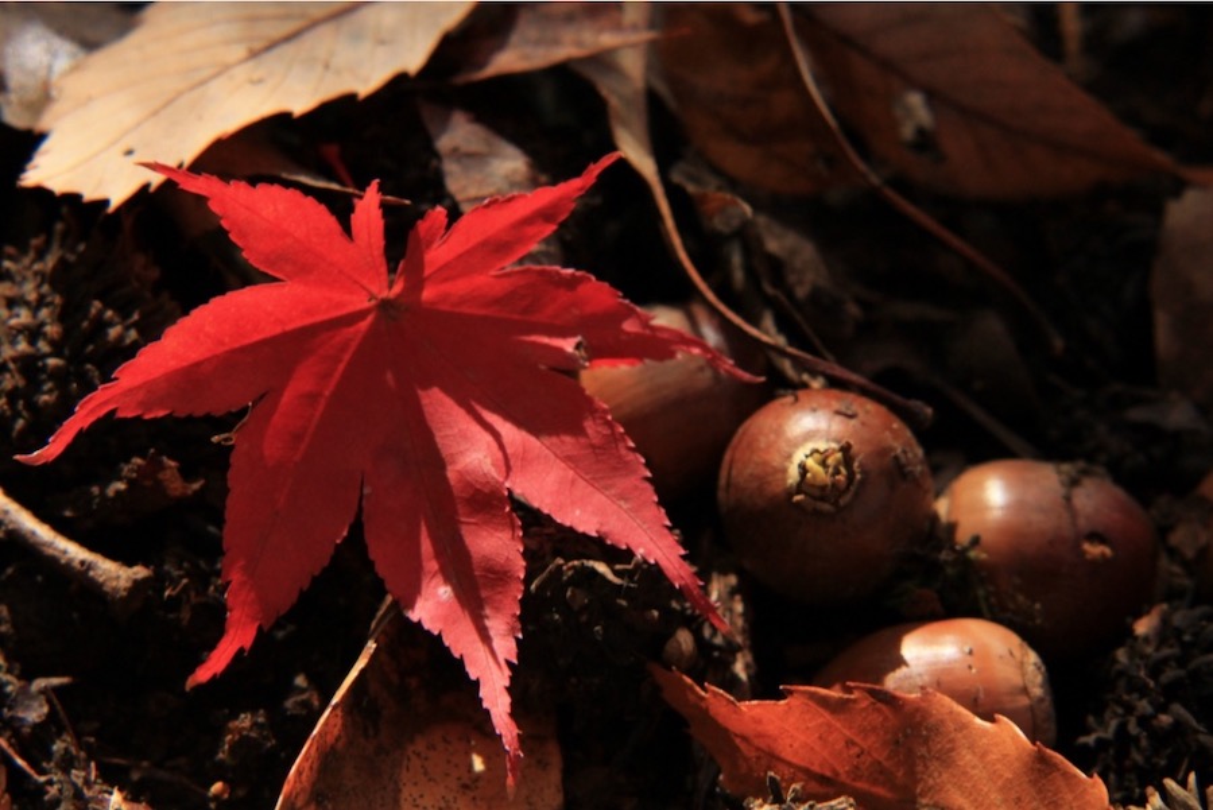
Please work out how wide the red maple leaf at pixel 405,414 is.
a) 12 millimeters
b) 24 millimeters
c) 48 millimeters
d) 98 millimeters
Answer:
c)
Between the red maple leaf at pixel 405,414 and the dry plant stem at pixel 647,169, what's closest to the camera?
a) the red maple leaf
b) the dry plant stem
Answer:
a)
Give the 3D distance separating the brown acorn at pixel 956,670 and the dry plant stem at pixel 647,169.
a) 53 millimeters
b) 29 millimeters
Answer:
a)
